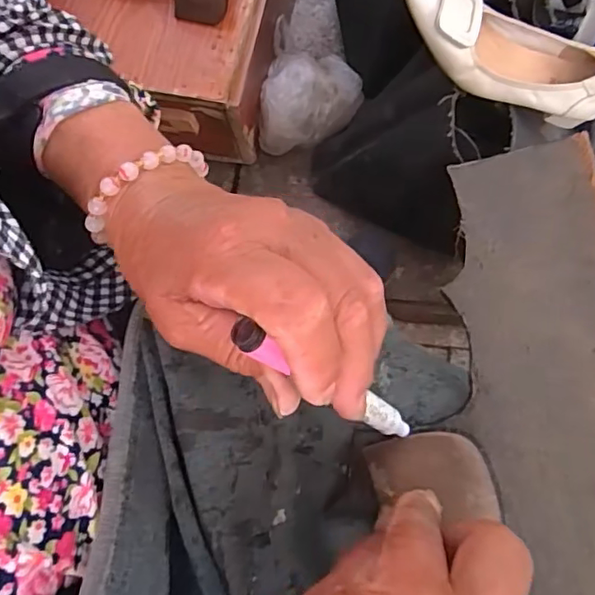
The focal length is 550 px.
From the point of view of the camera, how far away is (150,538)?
0.250 metres

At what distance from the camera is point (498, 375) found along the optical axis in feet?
0.874

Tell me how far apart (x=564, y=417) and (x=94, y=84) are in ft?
0.870

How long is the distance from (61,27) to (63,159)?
8.0 centimetres

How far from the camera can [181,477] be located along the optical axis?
26.2cm

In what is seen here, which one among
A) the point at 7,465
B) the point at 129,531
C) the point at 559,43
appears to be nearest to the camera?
the point at 7,465

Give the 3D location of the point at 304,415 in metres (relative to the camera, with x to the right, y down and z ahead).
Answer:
(0.004, 0.055, 0.284)

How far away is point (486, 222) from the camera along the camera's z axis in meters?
0.264

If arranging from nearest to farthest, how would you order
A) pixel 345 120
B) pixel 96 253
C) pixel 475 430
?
1. pixel 475 430
2. pixel 96 253
3. pixel 345 120

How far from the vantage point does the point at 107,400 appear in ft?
0.873

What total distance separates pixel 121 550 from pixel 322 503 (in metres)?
0.090

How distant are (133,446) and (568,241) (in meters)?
0.217

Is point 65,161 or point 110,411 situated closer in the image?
point 65,161

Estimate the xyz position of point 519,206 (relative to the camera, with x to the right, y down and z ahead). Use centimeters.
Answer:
(10.7, -4.5, 26.0)

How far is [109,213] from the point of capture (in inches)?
9.30

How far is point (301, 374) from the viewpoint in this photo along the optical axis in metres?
0.189

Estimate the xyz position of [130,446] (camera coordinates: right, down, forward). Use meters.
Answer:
(-0.070, 0.060, 0.250)

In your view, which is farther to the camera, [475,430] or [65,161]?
[475,430]

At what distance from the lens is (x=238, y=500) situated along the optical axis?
269mm

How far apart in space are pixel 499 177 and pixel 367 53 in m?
0.456

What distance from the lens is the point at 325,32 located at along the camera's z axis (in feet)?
2.569

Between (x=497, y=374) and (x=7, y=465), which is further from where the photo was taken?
(x=497, y=374)

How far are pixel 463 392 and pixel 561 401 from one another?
0.044m
